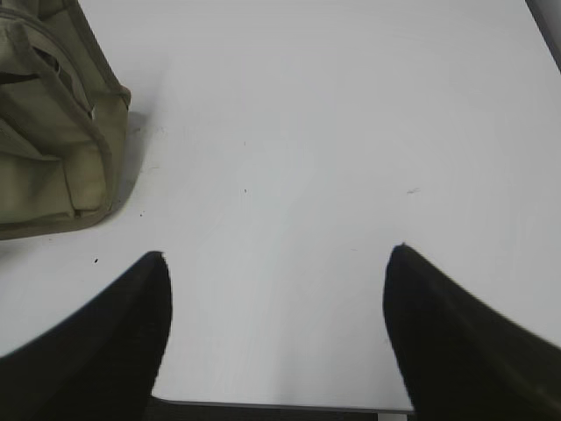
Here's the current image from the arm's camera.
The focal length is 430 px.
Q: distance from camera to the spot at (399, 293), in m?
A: Estimated at 0.108 metres.
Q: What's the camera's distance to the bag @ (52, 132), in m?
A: It's 0.335 metres away.
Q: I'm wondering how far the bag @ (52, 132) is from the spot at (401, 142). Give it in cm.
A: Estimated: 31.5 centimetres.
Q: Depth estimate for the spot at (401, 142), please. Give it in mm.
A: Somewhere near 436 millimetres.
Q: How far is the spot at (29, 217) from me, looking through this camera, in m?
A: The camera is 0.374 metres from the spot at (29, 217).
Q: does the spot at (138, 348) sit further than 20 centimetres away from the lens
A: No.
